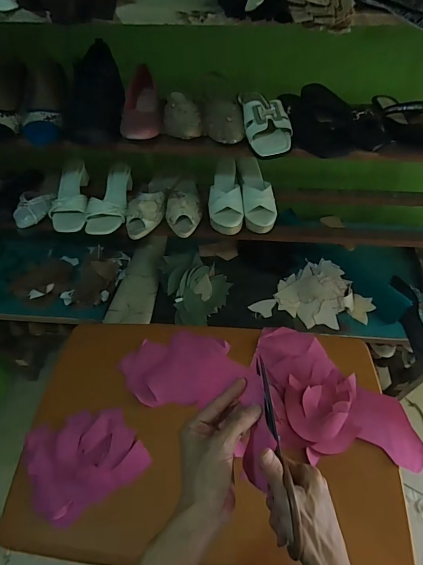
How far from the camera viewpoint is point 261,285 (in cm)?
106.8

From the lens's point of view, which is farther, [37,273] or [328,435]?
[37,273]

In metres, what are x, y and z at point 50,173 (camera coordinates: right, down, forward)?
(-0.460, -0.312, 1.028)

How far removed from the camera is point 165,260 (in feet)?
3.337

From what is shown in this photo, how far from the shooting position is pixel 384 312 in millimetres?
999

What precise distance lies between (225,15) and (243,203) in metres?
0.386

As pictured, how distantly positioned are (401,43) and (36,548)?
1.289 meters

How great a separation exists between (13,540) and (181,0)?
3.173 feet

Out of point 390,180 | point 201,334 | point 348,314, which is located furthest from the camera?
point 390,180

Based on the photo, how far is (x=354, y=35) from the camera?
0.832m

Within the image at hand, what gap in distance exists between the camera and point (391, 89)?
89.9 cm

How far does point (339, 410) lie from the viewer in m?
0.747

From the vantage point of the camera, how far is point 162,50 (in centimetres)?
90.2

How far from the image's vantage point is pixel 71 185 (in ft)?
2.997

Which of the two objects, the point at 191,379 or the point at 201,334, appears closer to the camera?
the point at 191,379

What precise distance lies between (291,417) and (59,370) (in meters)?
0.509

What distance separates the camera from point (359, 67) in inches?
34.74

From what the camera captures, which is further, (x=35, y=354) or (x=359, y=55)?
(x=35, y=354)

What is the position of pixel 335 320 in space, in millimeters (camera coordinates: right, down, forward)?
(340, 105, 984)

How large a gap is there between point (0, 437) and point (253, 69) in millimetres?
1496

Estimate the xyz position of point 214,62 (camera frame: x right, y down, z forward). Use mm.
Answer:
(8, -560, 916)

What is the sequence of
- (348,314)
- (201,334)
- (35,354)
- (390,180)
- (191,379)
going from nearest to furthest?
(191,379), (201,334), (348,314), (390,180), (35,354)

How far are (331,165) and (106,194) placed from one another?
746 millimetres
